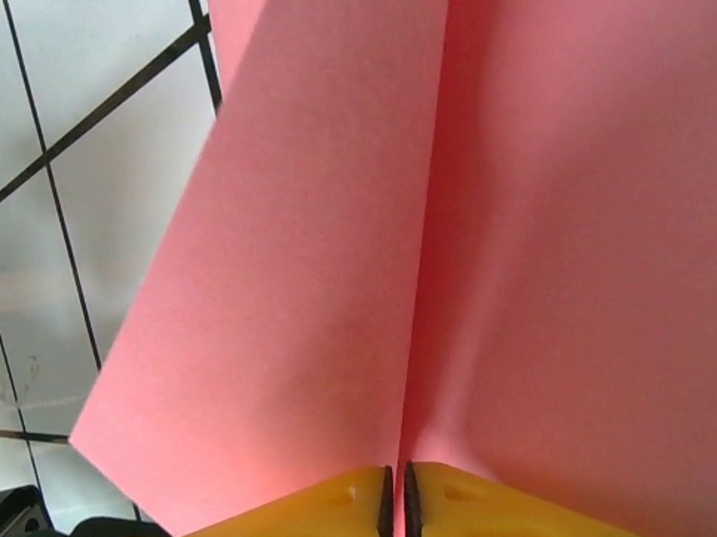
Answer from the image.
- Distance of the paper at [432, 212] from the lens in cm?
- 8.8 centimeters
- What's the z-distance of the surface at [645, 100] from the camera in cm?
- 6.9 centimeters
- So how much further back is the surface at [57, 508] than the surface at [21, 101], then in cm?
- 5.4 centimeters
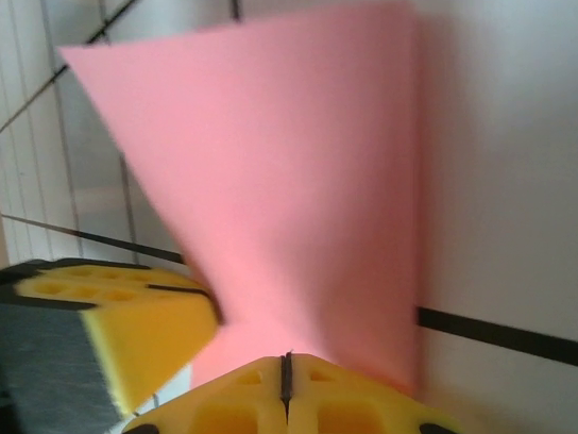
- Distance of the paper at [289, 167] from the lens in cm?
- 9.9 centimeters
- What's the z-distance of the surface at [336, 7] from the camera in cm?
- 8.8 centimeters
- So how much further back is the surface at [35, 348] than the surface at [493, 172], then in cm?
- 4.9 centimeters
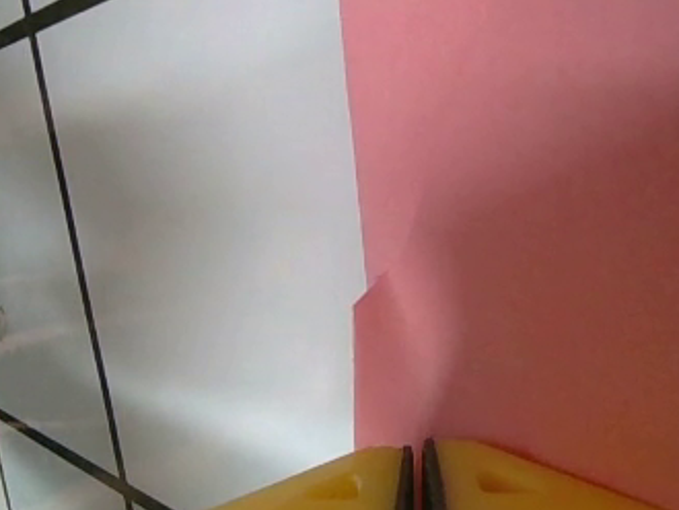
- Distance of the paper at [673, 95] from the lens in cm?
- 6.2 centimeters
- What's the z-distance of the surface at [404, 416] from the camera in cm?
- 9.9 centimeters
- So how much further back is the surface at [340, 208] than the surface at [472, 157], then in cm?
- 2.1 centimeters
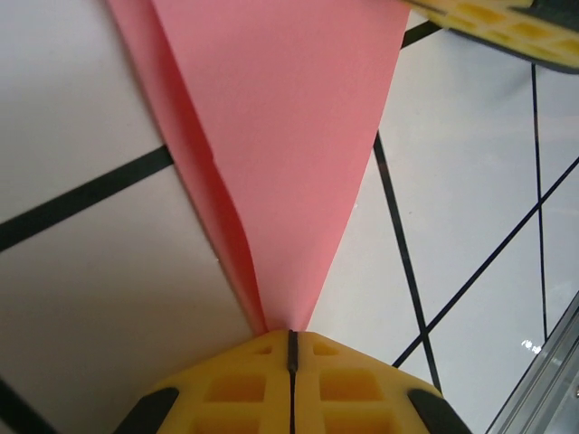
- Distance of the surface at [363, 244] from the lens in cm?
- 10.6 centimeters
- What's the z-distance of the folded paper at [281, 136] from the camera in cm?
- 8.3 centimeters
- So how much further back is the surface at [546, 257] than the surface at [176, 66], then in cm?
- 12.9 centimeters
